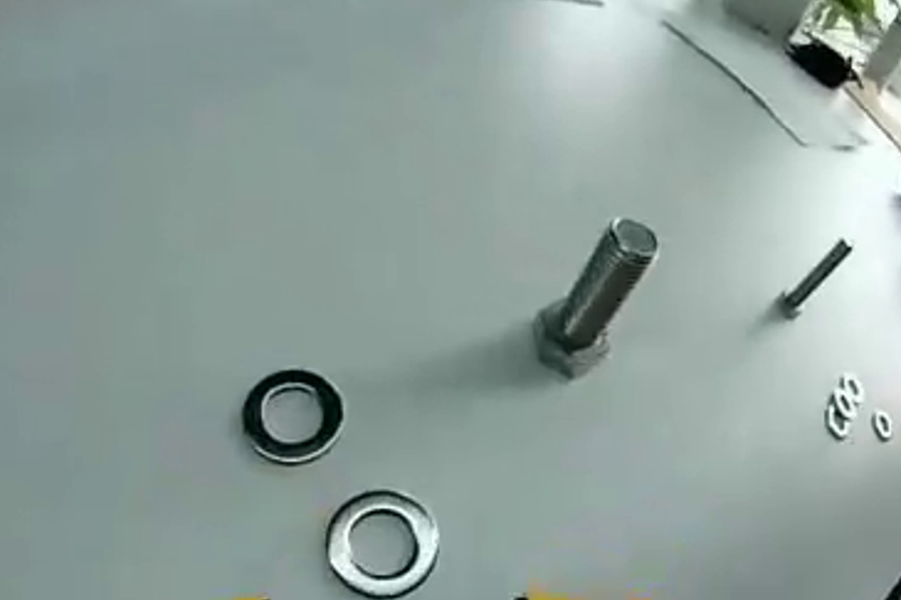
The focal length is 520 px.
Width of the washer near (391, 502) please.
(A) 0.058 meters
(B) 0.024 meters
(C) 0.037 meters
(C) 0.037 meters

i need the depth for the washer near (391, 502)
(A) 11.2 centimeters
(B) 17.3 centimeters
(B) 17.3 centimeters

